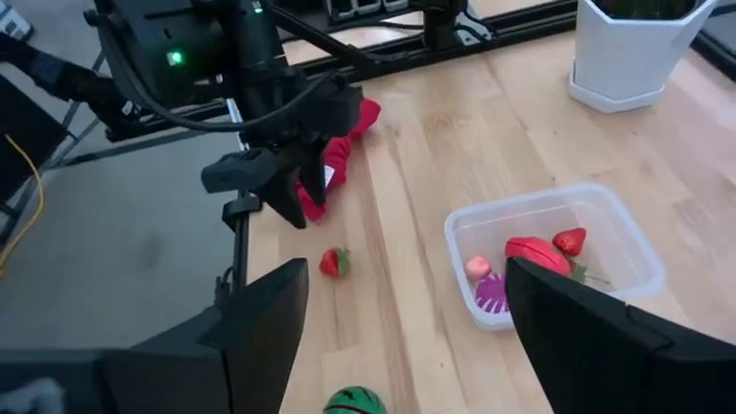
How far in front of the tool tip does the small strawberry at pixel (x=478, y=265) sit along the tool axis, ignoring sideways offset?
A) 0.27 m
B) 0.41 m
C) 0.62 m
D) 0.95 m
A

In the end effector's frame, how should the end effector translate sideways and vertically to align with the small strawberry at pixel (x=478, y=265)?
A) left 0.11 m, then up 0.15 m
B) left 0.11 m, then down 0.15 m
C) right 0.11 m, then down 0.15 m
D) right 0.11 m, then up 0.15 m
C

